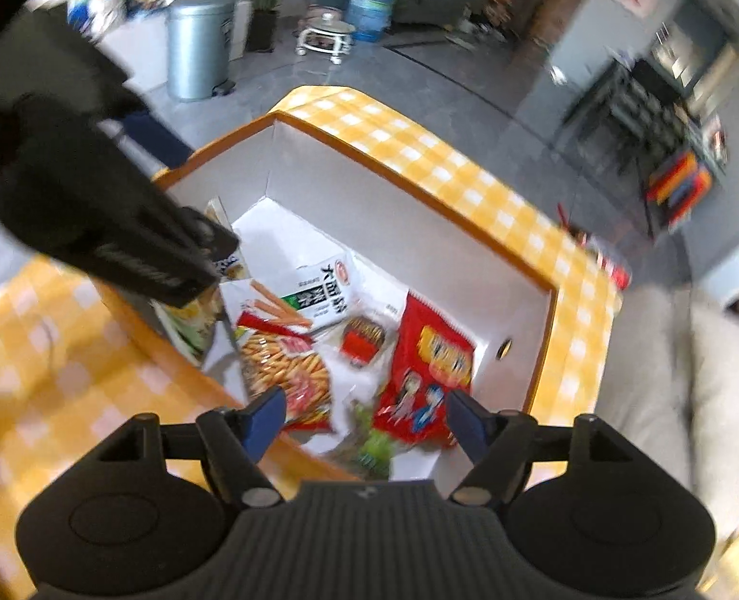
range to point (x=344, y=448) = 0.257 m
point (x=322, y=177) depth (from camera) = 0.317 m
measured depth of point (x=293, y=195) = 0.353 m
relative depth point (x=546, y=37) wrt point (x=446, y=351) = 3.244 m
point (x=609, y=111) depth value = 1.875 m
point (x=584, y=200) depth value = 1.571 m
